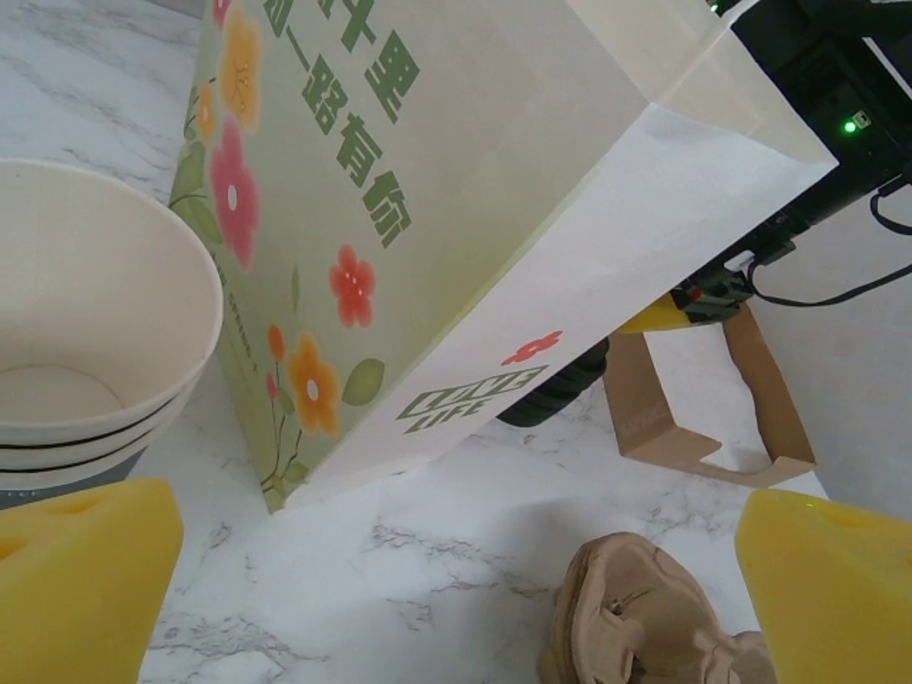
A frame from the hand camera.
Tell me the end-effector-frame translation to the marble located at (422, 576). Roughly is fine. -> left by 21 mm, down by 199 mm and forward by 139 mm
